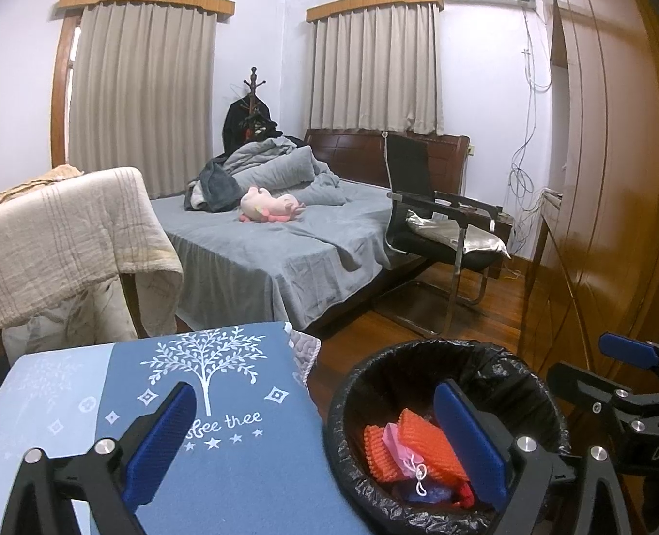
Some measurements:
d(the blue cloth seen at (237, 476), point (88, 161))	262.5 centimeters
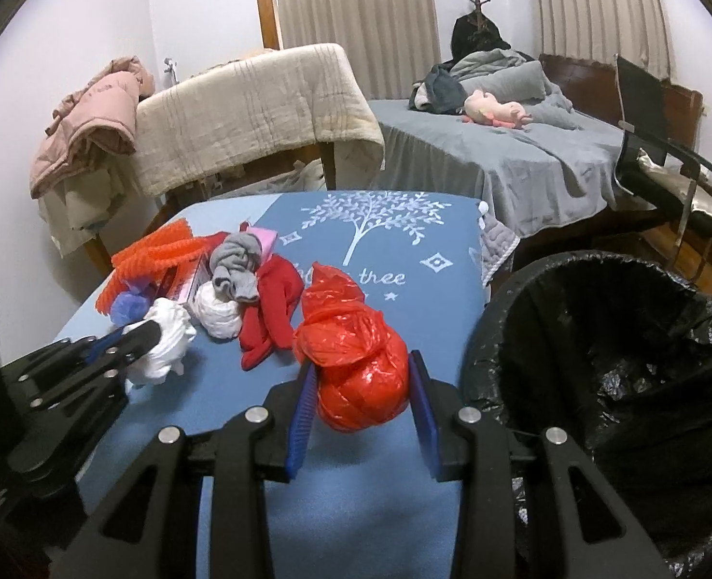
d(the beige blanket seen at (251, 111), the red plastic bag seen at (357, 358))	72.6 centimeters
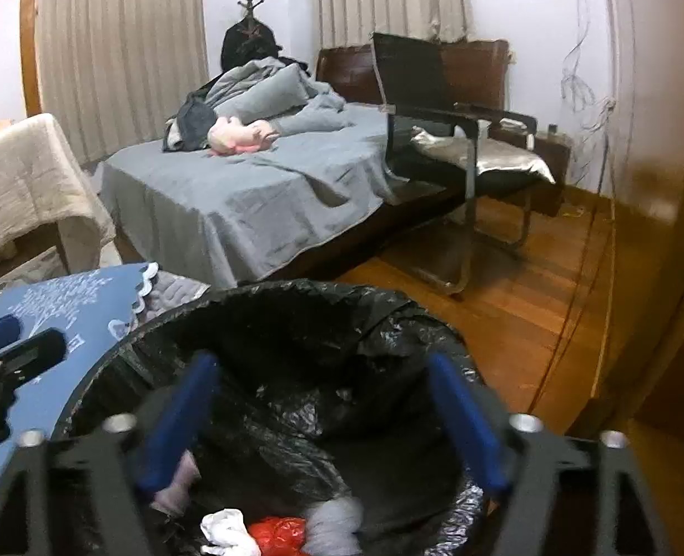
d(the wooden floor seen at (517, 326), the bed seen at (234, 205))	95.2 centimeters
